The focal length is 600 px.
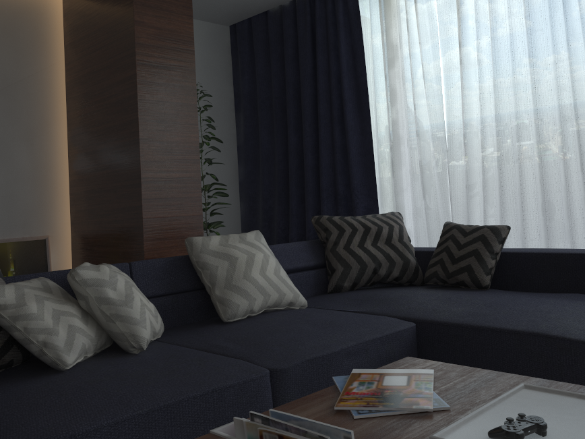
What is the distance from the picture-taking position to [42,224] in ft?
14.7

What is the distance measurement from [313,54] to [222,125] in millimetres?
1154

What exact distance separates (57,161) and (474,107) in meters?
3.10

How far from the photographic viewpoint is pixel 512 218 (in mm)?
3798

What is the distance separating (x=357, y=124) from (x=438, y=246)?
1.57m

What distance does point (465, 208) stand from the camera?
4046 millimetres

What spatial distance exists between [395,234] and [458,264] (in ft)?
1.49

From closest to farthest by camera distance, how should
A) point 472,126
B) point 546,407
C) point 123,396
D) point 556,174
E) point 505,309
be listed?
point 546,407
point 123,396
point 505,309
point 556,174
point 472,126

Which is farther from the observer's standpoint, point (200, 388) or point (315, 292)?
point (315, 292)

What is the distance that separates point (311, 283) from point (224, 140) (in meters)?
2.53

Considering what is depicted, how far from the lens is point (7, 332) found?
6.89ft

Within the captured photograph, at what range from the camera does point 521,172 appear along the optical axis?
3.70 metres

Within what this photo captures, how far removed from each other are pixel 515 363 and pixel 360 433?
1.23m

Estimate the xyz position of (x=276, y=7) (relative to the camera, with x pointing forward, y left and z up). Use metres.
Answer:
(5.10, 0.14, 1.86)

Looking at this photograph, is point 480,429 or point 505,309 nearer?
point 480,429

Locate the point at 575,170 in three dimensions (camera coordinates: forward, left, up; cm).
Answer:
(350, -169, 29)

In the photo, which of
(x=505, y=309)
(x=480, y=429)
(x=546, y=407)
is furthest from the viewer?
(x=505, y=309)

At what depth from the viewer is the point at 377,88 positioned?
447cm

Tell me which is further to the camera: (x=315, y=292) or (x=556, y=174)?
(x=556, y=174)

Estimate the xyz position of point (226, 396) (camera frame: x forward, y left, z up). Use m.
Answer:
(1.82, 0.19, -0.52)

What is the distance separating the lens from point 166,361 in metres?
2.09

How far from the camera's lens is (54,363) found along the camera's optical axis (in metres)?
1.95

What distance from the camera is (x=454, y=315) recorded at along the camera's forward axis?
2.53 m
